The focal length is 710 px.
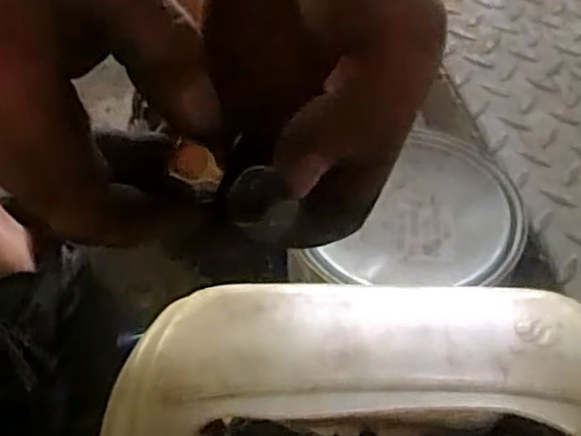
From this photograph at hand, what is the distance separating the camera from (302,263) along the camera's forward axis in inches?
18.36

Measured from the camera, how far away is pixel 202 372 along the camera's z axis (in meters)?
0.329

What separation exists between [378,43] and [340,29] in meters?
0.014

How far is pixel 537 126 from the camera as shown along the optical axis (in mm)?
596

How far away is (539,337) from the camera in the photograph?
0.335 metres

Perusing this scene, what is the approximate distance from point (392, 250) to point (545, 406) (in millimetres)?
183

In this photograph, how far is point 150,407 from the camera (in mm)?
325

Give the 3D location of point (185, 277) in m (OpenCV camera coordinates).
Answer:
(-0.092, 0.052, 0.614)

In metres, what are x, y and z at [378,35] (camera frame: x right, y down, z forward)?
(0.026, -0.055, 0.218)

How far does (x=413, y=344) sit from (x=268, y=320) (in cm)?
7.2

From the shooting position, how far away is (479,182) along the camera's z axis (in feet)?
1.648

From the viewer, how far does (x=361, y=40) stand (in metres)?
0.220

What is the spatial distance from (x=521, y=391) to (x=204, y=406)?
139 millimetres

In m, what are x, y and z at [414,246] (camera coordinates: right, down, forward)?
(0.081, 0.019, 0.468)

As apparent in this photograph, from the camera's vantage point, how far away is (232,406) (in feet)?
1.011

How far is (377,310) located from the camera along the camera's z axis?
35.2cm

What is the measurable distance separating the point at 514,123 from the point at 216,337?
36.4cm
